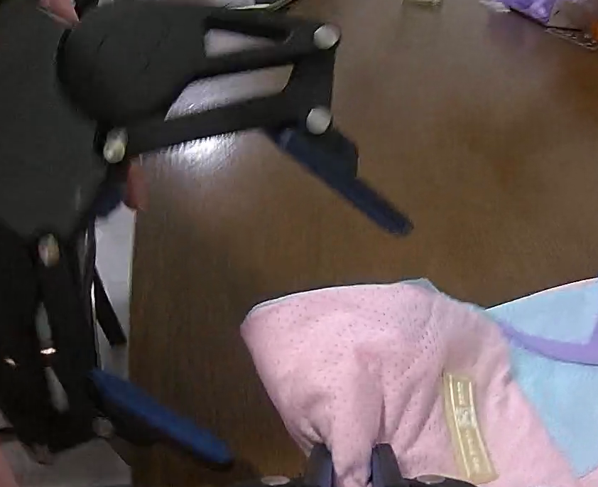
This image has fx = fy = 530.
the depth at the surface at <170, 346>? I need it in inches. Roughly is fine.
approximately 10 in
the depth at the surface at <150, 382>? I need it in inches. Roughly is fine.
approximately 10 in
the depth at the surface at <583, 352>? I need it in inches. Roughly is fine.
approximately 10 in
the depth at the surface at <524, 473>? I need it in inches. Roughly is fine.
approximately 7 in
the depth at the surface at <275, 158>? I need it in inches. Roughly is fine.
approximately 16 in
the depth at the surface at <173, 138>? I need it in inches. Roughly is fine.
approximately 7 in
